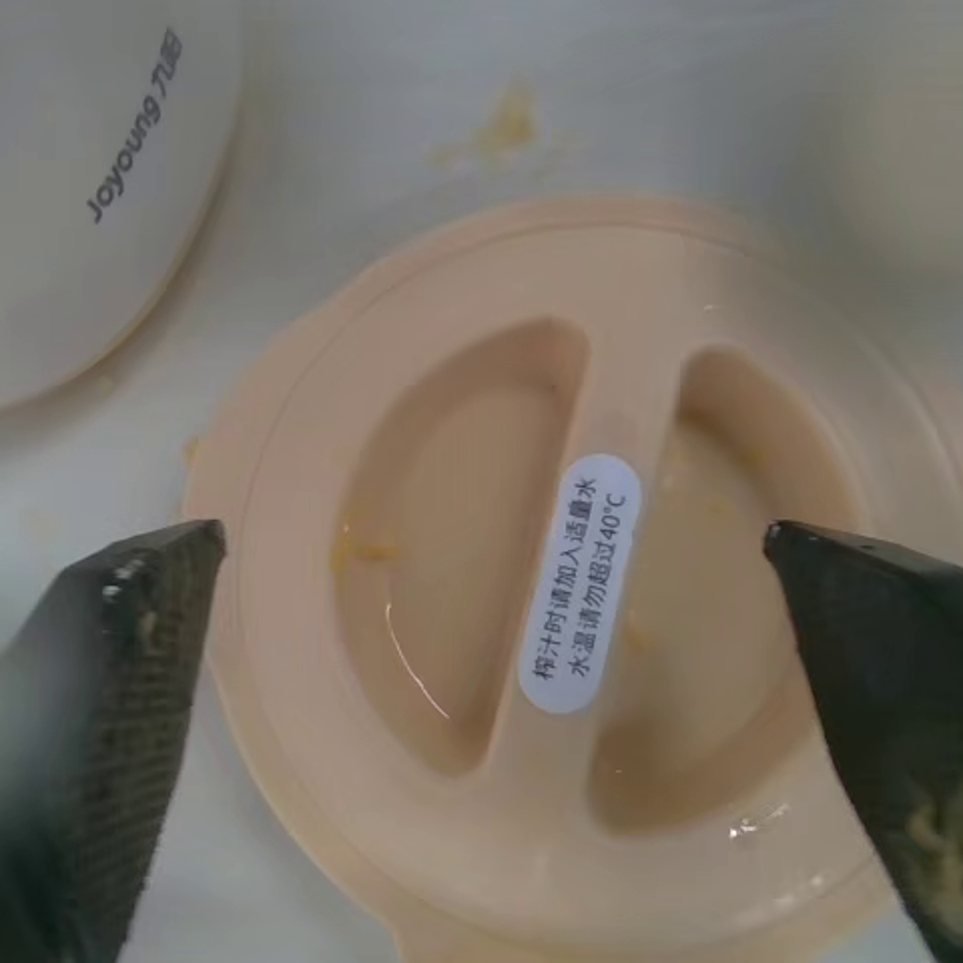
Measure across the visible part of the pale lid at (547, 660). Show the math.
Actual span ≈ 12.0 cm
Opposite edges: (362, 899), (822, 307)
Apparent span = √((822 − 362)² + (899 − 307)²) = 750 px
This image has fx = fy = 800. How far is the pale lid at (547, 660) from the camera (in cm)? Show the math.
Distance = focal length × actual span / apparent span = 800 × 12.0 / 750 = 12.8 cm
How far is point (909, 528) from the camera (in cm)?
12.1
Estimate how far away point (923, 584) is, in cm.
7.3
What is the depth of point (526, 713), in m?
0.117
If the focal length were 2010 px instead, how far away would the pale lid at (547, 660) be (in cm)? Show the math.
Distance = focal length × actual span / apparent span = 2010 × 12.0 / 750 = 32.2 cm
